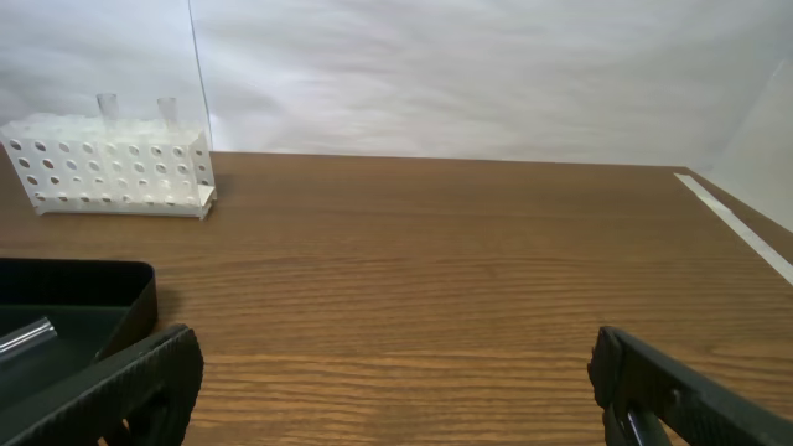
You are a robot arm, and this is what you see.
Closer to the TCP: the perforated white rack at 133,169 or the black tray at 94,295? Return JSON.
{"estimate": "black tray"}
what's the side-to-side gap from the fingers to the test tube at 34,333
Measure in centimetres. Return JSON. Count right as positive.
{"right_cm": -26.7}
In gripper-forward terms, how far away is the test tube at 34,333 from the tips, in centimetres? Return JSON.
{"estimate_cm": 14.4}
